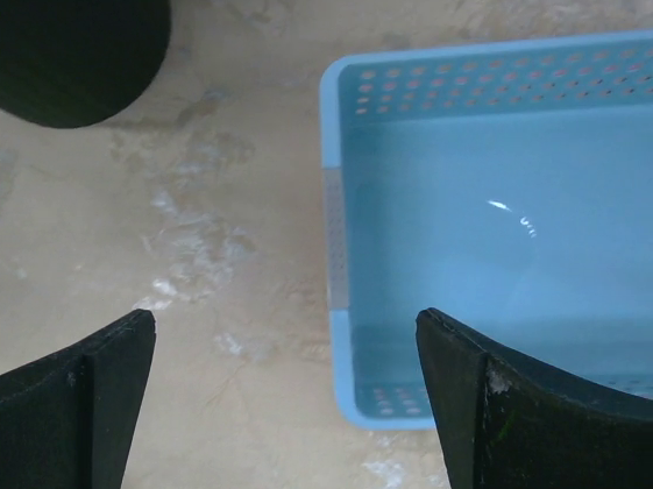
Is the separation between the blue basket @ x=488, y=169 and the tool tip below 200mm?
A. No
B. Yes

A

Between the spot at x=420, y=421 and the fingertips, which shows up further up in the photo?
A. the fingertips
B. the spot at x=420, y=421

A

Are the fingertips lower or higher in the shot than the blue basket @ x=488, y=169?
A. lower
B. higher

A

